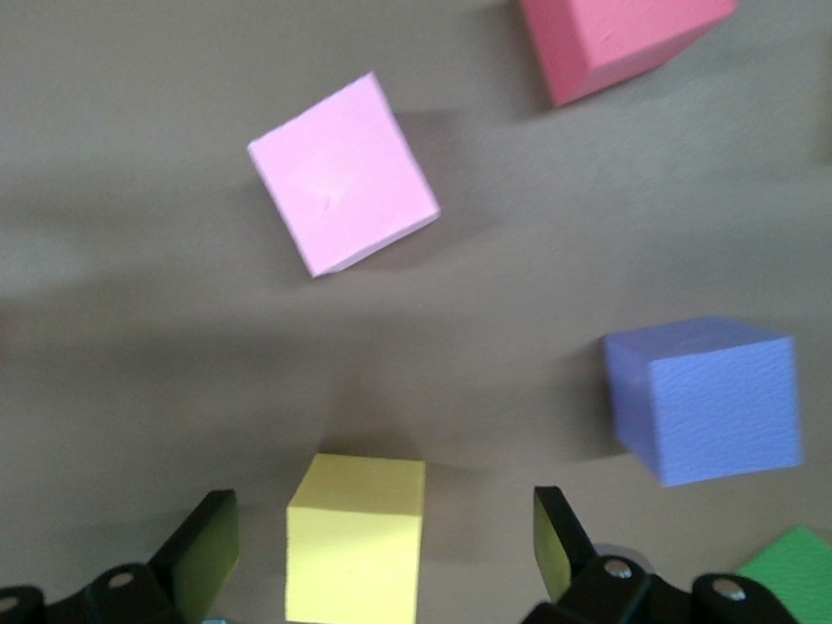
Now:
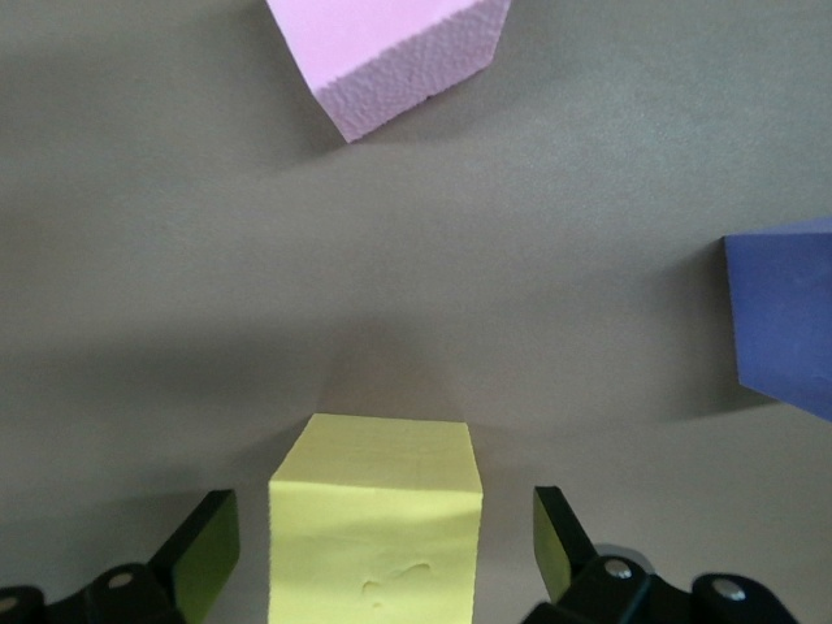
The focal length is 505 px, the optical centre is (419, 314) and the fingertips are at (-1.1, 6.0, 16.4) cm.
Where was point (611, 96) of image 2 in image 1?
[520, 240]
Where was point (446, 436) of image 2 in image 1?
[407, 472]
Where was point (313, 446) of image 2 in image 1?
[316, 480]
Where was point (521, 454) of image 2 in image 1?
[463, 484]
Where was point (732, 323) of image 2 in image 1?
[609, 396]
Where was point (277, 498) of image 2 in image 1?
[291, 519]
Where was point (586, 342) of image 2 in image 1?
[509, 406]
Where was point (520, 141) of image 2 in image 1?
[458, 270]
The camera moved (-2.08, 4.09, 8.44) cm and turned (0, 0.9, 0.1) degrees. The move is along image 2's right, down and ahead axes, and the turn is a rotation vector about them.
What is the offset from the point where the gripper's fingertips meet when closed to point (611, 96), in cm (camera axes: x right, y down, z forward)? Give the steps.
Match in image 1: (520, 240)
Lens distortion: small
Corrected for the turn = (520, 240) rotated by (0, -0.9, -0.1) degrees = (512, 240)
Disparity in y = 240 - 96 = 144 px
Pixels from centre = 240 - 314 = -74 px
Depth = (focal length * move down - pixels from centre * move ahead) / disparity = (505 * 4.09 - (-74) * 8.44) / 144 = (2065.45 - (-624.56)) / 144 = 2690.01 / 144 = 18.7 cm
Right of the camera = (x - centre x) * depth / focal length = (611 - 419) * 18.7 / 505 = 7.1 cm
Down from the camera = (y - centre y) * depth / focal length = (96 - 314) * 18.7 / 505 = -8.1 cm
From the fingertips = (right, down, depth) - fingertips = (7.1, -8.1, 18.7) - (-1.1, 6.0, 16.4) = (8.2, -14.1, 2.3) cm
Between the fingers? no
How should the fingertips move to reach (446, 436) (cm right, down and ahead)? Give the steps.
Match in image 1: (407, 472)
Lens distortion: small
Corrected for the turn = (407, 472) rotated by (0, -0.9, -0.1) degrees = (399, 472)
Disparity in x = 399 - 446 = -47 px
Pixels from centre = 399 - 419 = -20 px
Depth = (focal length * move right - pixels from centre * move ahead) / disparity = (505 * (-2.08) - (-20) * 8.44) / (-47) = (-1050.4 - (-168.8)) / (-47) = -881.6 / (-47) = 18.8 cm
Right of the camera = (x - centre x) * depth / focal length = (446 - 419) * 18.8 / 505 = 1.0 cm
Down from the camera = (y - centre y) * depth / focal length = (436 - 314) * 18.8 / 505 = 4.5 cm
From the fingertips = (right, down, depth) - fingertips = (1.0, 4.5, 18.8) - (-1.1, 6.0, 16.4) = (2.1, -1.5, 2.4) cm
Between the fingers? no
